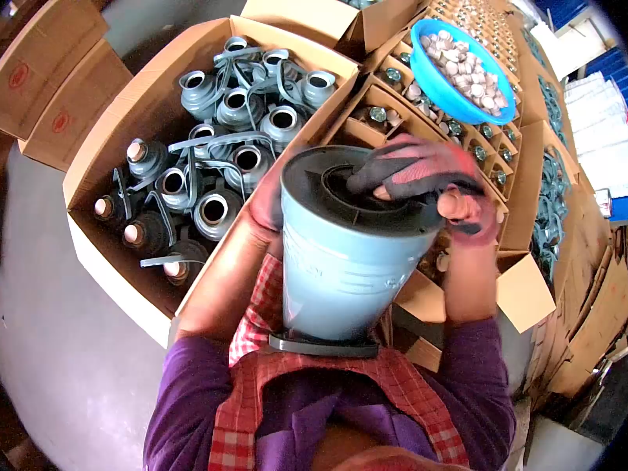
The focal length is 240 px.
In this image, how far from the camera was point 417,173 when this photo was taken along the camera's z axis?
0.530 ft

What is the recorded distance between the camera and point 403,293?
0.648 meters

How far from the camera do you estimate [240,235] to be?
0.963 feet

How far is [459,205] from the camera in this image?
15.2cm

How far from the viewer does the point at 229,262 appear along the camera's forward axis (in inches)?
11.35

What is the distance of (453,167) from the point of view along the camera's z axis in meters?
0.158

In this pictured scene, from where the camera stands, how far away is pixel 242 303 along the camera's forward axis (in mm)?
306

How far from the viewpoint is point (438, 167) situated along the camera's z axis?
0.159 m
